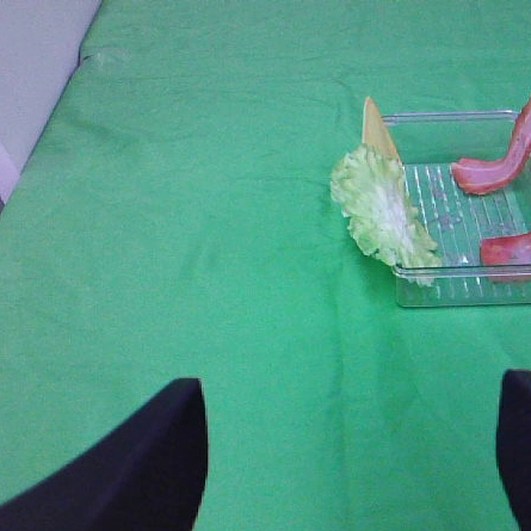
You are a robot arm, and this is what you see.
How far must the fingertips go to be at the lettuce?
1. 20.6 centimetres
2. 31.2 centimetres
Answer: 2. 31.2 centimetres
